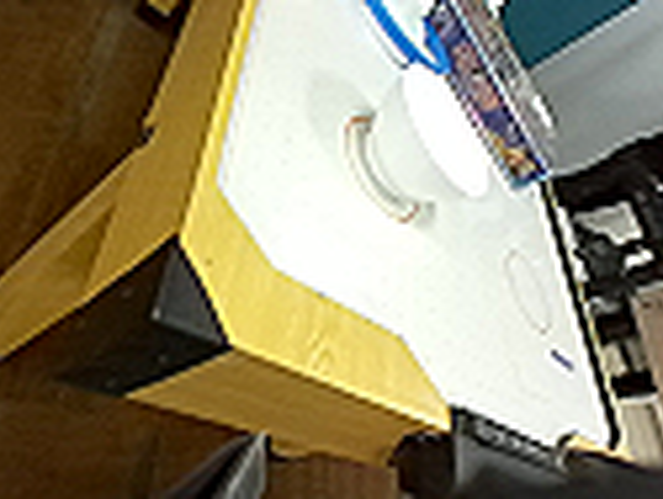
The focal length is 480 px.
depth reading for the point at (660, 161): 235.9cm
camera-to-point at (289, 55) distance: 46.9cm
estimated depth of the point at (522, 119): 82.4cm
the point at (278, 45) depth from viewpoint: 46.1cm
